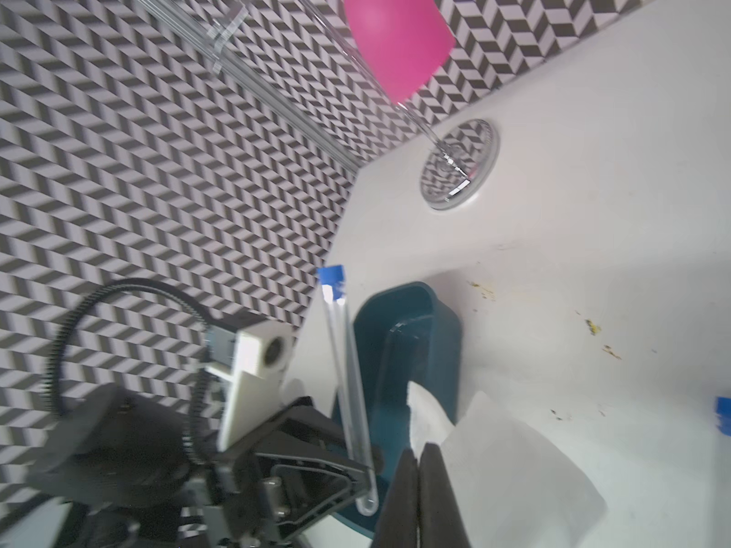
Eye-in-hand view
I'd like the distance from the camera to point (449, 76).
53.3 centimeters.
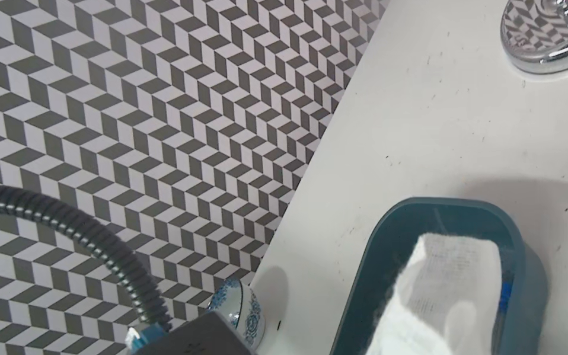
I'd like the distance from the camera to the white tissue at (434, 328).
7.0 centimeters.
